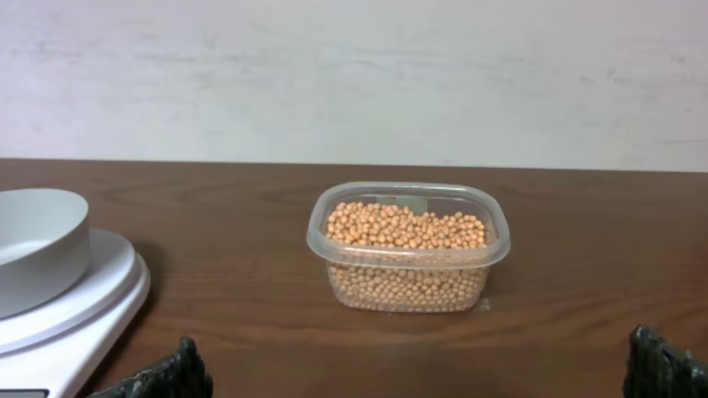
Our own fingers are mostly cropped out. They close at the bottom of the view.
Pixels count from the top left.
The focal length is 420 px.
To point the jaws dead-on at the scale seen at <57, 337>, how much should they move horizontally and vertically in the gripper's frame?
Left by 24.2 cm / down by 11.4 cm

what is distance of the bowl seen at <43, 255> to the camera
27.1 cm

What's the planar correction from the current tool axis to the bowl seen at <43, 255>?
Left by 23.8 cm / down by 5.6 cm

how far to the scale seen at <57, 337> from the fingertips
31.1 cm

